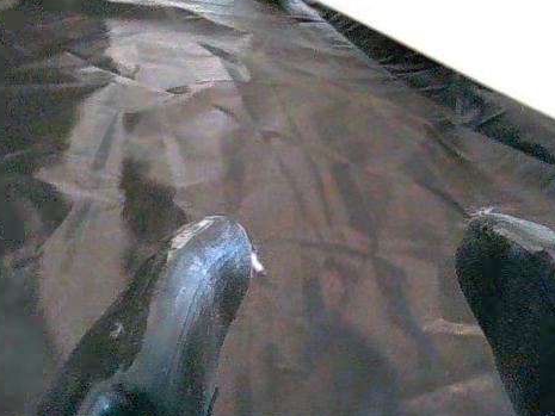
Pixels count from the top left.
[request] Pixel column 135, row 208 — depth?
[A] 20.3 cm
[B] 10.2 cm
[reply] A
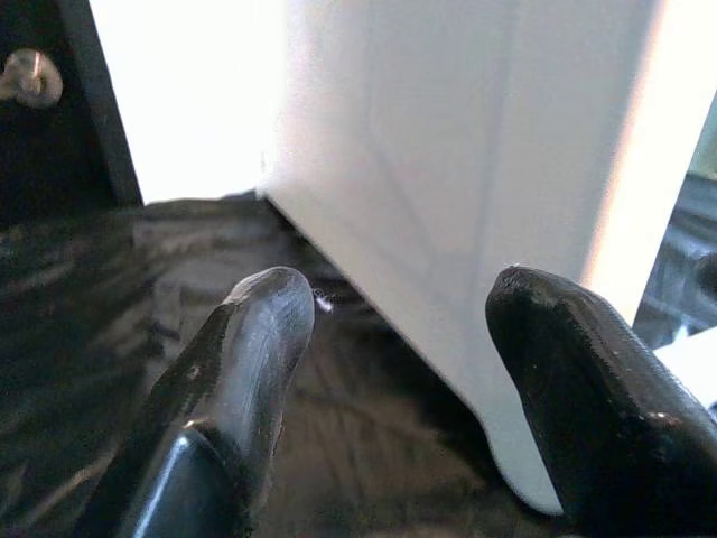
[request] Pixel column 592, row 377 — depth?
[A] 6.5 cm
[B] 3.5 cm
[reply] A
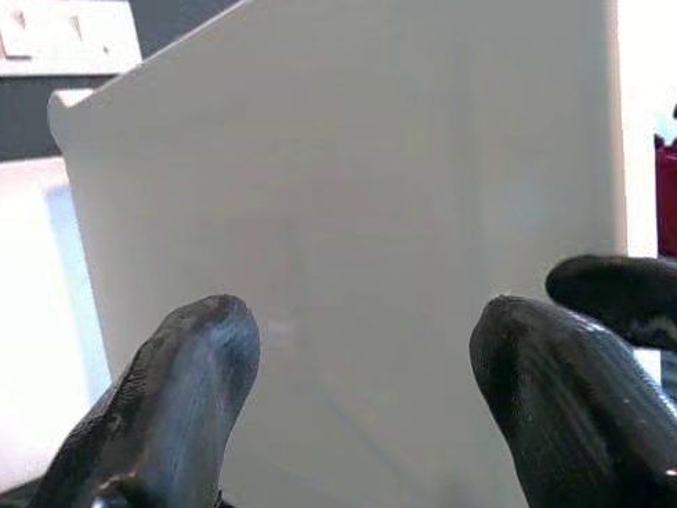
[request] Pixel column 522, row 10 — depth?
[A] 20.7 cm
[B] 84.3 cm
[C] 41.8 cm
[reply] A
